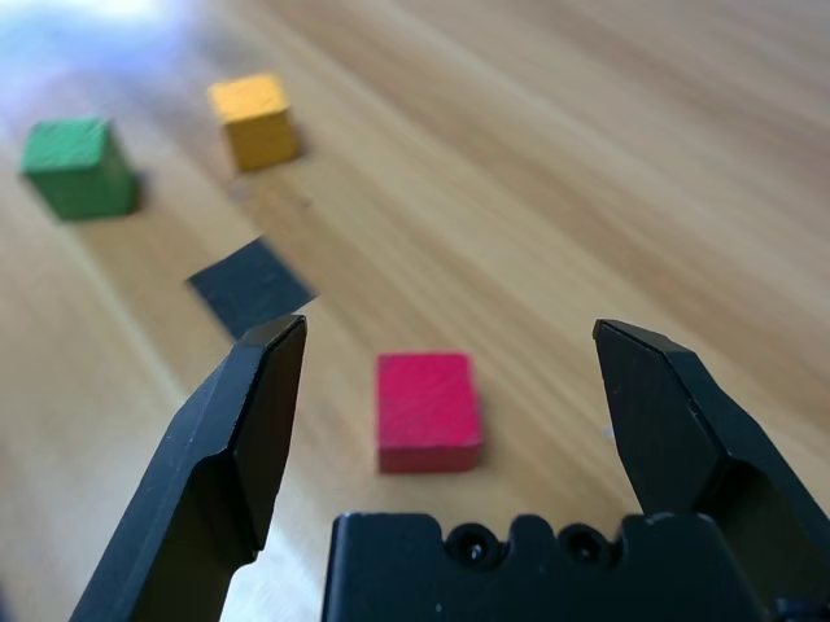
Does the red block fit in 2cm of space side to side? Yes or no?
Answer:
No.
What's the camera depth reading for the red block? Answer in a sentence.
Answer:
That's 19.9cm.
